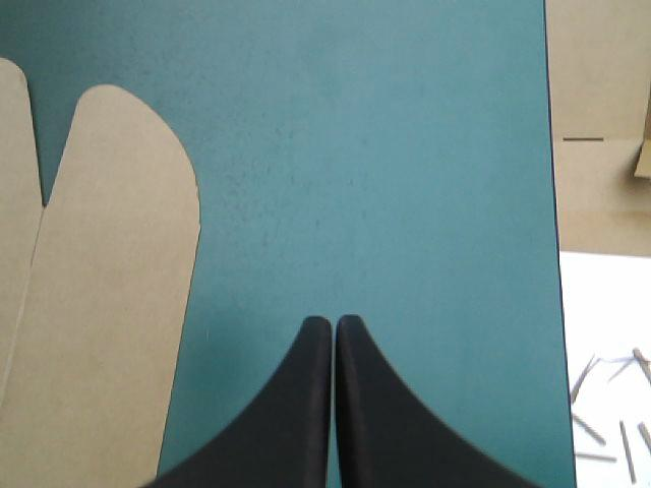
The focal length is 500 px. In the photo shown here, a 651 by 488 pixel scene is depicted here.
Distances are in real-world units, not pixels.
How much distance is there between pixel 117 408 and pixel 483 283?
28.1 cm

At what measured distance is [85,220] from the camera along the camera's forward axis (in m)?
0.348

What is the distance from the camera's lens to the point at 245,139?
0.385 m

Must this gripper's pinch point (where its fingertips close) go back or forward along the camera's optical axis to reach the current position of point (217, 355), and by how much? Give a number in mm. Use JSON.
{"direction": "forward", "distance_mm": 227}

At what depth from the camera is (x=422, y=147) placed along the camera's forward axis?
41.6cm

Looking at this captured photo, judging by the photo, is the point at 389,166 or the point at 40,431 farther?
the point at 389,166

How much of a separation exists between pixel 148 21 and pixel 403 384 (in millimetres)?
378

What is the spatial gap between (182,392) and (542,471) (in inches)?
10.74

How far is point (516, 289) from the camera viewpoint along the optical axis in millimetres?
407

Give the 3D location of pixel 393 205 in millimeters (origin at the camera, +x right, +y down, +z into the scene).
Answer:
(55, -11, 400)

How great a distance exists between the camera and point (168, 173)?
1.204 feet

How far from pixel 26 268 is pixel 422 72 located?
0.335 meters

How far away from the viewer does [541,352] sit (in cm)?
40.3

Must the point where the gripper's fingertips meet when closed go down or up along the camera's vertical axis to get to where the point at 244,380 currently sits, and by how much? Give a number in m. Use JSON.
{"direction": "down", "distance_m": 0.079}

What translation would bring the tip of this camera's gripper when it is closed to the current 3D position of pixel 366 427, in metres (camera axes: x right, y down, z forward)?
(0.005, -0.002, -0.048)

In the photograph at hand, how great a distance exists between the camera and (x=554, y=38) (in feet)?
1.637

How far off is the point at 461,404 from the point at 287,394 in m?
0.336

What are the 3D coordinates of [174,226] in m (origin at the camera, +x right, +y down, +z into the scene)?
(-0.107, 0.004, 0.361)

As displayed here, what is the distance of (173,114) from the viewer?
37.6 centimetres

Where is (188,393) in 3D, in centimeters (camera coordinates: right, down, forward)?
(-9.1, 11.7, 34.0)

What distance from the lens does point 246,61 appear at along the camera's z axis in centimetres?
39.8

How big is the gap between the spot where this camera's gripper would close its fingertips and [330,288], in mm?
255

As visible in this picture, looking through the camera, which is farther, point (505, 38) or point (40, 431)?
point (505, 38)

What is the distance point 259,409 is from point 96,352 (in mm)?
294
